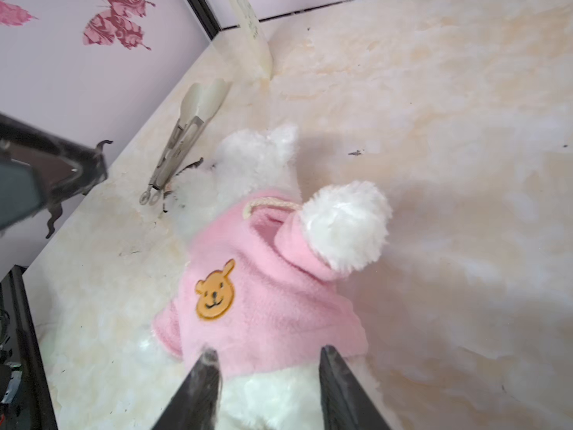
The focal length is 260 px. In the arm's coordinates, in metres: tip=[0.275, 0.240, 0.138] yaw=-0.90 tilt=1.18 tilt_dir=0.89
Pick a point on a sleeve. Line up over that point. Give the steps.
Sleeve: pixel (292, 245)
Going straight down, the gripper lands at: (308, 378)
Gap right in the image ≈ 0.002 m
Gap up in the image ≈ 0.061 m
Image right, in the arm's axes = (cos(yaw), sin(yaw)) = (cos(-0.90), sin(-0.90)) = (0.622, -0.783)
Image up, in the arm's axes = (-sin(yaw), cos(yaw)) = (0.783, 0.622)
Move = gap right × image right + gap up × image up = 0.002 × (0.622, -0.783) + 0.061 × (0.783, 0.622) = (0.049, 0.036) m
Target = tip + move = (0.275, 0.240) + (0.049, 0.036) = (0.324, 0.276) m
Distance to move = √(0.049² + 0.036²) = 0.061 m
Lined up before moving (within 0.02 m)? 0.061 ≥ 0.02, so no
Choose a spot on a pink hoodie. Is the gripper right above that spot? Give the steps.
Pink hoodie: pixel (258, 305)
Going straight down, the gripper lands at: (308, 378)
Gap right in the image ≈ -0.022 m
Gap up in the image ≈ 0.034 m
Image right, in the arm's axes = (cos(yaw), sin(yaw)) = (cos(-0.90), sin(-0.90)) = (0.622, -0.783)
Image up, in the arm's axes = (-sin(yaw), cos(yaw)) = (0.783, 0.622)
Move = gap right × image right + gap up × image up = -0.022 × (0.622, -0.783) + 0.034 × (0.783, 0.622) = (0.013, 0.038) m
Target = tip + move = (0.275, 0.240) + (0.013, 0.038) = (0.288, 0.278) m
Distance to move = √(0.013² + 0.038²) = 0.040 m
Lined up (within 0.02 m)? 0.040 ≥ 0.02, so no
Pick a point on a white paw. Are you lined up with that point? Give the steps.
White paw: pixel (346, 213)
Going straight down, the gripper lands at: (308, 378)
Gap right in the image ≈ 0.037 m
Gap up in the image ≈ 0.061 m
Image right, in the arm's axes = (cos(yaw), sin(yaw)) = (cos(-0.90), sin(-0.90)) = (0.622, -0.783)
Image up, in the arm's axes = (-sin(yaw), cos(yaw)) = (0.783, 0.622)
Move = gap right × image right + gap up × image up = 0.037 × (0.622, -0.783) + 0.061 × (0.783, 0.622) = (0.071, 0.009) m
Target = tip + move = (0.275, 0.240) + (0.071, 0.009) = (0.346, 0.249) m
Distance to move = √(0.071² + 0.009²) = 0.072 m
Lined up (within 0.02 m)? 0.072 ≥ 0.02, so no
